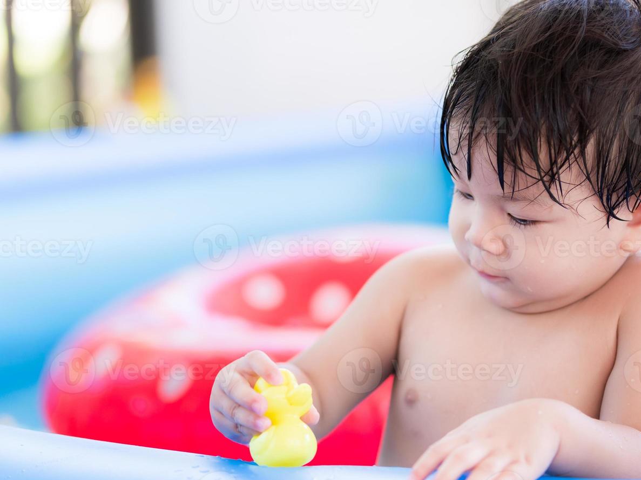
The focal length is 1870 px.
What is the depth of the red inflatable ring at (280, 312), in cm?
162.0
